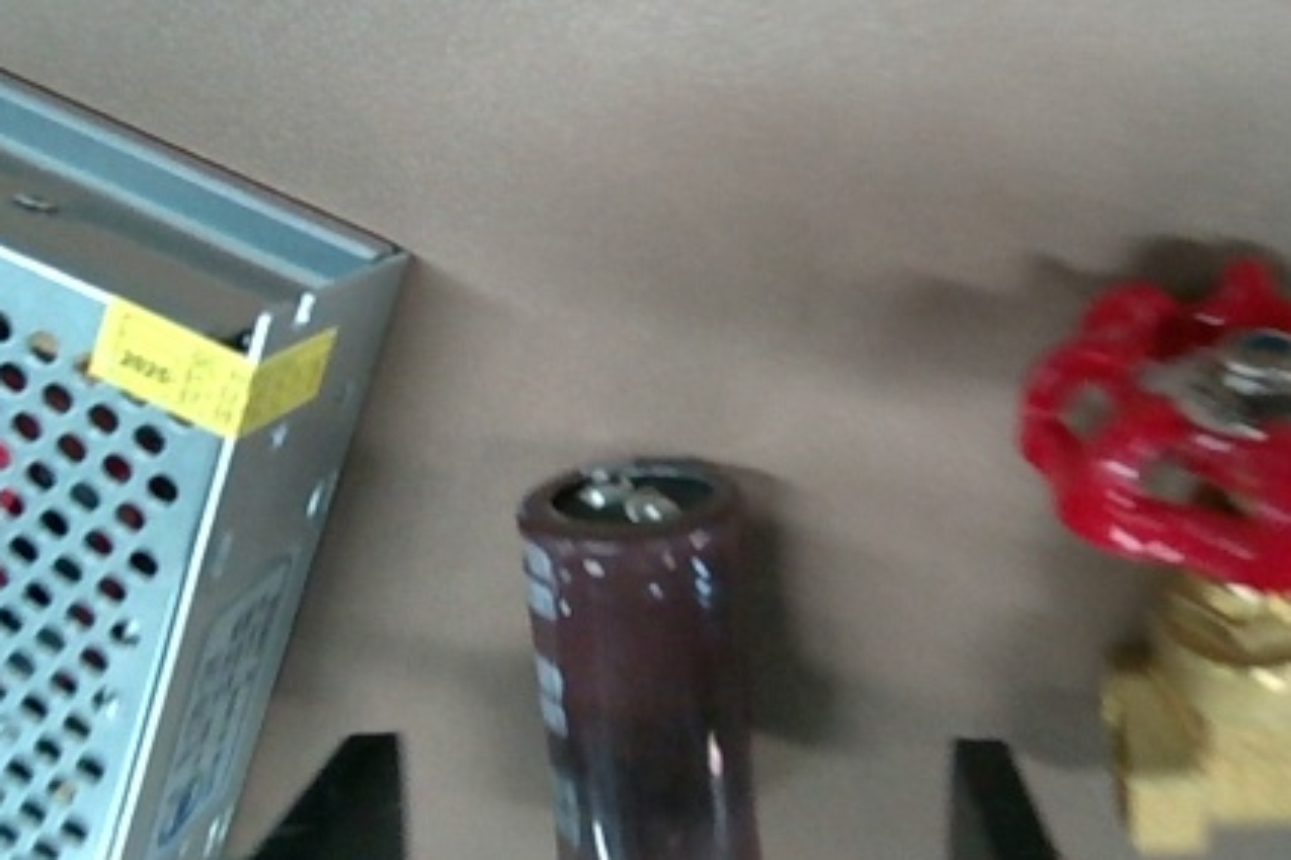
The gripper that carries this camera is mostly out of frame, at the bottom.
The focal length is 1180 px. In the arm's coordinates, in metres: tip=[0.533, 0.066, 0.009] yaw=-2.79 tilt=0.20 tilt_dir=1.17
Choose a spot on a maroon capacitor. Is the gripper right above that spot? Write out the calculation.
Maroon capacitor: pixel (642, 700)
Where the gripper would land: (673, 822)
Error right in the picture ≈ -0.001 m
Error up in the picture ≈ 0.023 m
Picture right, in the arm's axes = (cos(yaw), sin(yaw)) = (cos(-2.79), sin(-2.79)) = (-0.939, -0.344)
Picture up, in the arm's axes = (-sin(yaw), cos(yaw)) = (0.344, -0.939)
Move = error right * picture right + error up * picture up = -0.001 * (-0.939, -0.344) + 0.023 * (0.344, -0.939) = (0.009, -0.021) m
Goal = tip + move = (0.533, 0.066) + (0.009, -0.021) = (0.542, 0.045) m
Distance to move = sqrt(0.009^2 + (-0.021)^2) = 0.023 m
Lined up (within 0.02 m)? 0.023 >= 0.02, so no
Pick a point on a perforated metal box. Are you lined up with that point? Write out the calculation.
Perforated metal box: pixel (13, 581)
Where the gripper would land: (673, 822)
Error right in the picture ≈ -0.077 m
Error up in the picture ≈ 0.042 m
Picture right, in the arm's axes = (cos(yaw), sin(yaw)) = (cos(-2.79), sin(-2.79)) = (-0.939, -0.344)
Picture up, in the arm's axes = (-sin(yaw), cos(yaw)) = (0.344, -0.939)
Move = error right * picture right + error up * picture up = -0.077 * (-0.939, -0.344) + 0.042 * (0.344, -0.939) = (0.087, -0.013) m
Goal = tip + move = (0.533, 0.066) + (0.087, -0.013) = (0.620, 0.053) m
Distance to move = sqrt(0.087^2 + (-0.013)^2) = 0.088 m
Lined up (within 0.02 m)? 0.088 >= 0.02, so no
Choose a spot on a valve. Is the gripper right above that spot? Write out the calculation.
Valve: pixel (1277, 518)
Where the gripper would land: (673, 822)
Error right in the picture ≈ 0.067 m
Error up in the picture ≈ 0.058 m
Picture right, in the arm's axes = (cos(yaw), sin(yaw)) = (cos(-2.79), sin(-2.79)) = (-0.939, -0.344)
Picture up, in the arm's axes = (-sin(yaw), cos(yaw)) = (0.344, -0.939)
Move = error right * picture right + error up * picture up = 0.067 * (-0.939, -0.344) + 0.058 * (0.344, -0.939) = (-0.043, -0.078) m
Goal = tip + move = (0.533, 0.066) + (-0.043, -0.078) = (0.490, -0.012) m
Distance to move = sqrt((-0.043)^2 + (-0.078)^2) = 0.089 m
Lined up (within 0.02 m)? 0.089 >= 0.02, so no
